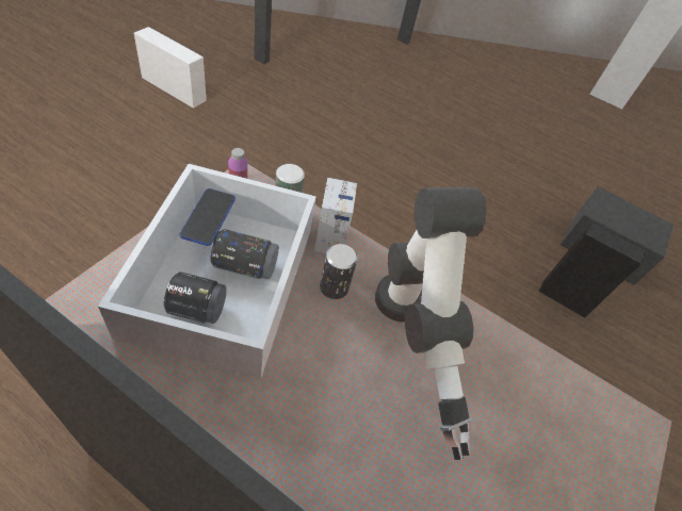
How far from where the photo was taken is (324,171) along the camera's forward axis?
8.071ft

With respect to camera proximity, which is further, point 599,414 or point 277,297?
point 599,414

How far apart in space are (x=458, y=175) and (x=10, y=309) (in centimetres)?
233.9

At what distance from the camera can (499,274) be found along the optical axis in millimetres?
2212

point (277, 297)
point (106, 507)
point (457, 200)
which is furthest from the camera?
point (106, 507)

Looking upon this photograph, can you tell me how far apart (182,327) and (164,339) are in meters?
0.072

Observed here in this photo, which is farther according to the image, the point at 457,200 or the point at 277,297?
the point at 277,297

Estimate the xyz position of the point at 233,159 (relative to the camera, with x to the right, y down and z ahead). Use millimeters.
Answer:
(-261, -235, 1184)

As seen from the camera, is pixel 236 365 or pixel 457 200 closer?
pixel 457 200

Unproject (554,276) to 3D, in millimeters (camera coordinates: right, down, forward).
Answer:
(914, 89, 2079)

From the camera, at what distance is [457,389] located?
83.3 centimetres

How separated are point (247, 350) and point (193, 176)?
0.464m

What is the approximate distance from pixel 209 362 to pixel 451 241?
0.510 meters

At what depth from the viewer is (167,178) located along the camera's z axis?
7.438 ft

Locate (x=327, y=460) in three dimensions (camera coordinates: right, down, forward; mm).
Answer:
(-24, 366, 867)

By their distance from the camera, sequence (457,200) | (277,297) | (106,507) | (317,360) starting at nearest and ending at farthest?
(457,200), (277,297), (317,360), (106,507)

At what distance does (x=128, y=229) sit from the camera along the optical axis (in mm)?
2050

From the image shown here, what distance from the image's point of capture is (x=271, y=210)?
1.149 m

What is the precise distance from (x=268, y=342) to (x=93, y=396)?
34.1 centimetres

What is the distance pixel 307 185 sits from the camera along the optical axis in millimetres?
2379

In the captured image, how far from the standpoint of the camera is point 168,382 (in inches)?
35.82

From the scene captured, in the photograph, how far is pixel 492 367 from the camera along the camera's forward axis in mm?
1036

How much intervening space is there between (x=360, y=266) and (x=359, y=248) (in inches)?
2.18
